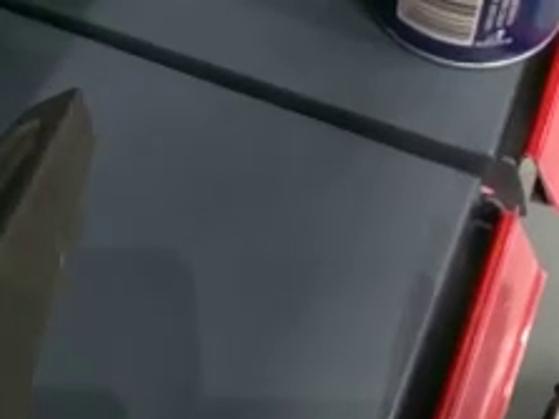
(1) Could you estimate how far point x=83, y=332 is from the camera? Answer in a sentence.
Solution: Its depth is about 23 centimetres.
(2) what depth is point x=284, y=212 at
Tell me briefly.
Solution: 24 centimetres or so.
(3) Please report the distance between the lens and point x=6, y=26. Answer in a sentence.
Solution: The camera is 27 centimetres from point x=6, y=26.
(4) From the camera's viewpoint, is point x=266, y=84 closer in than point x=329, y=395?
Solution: nope
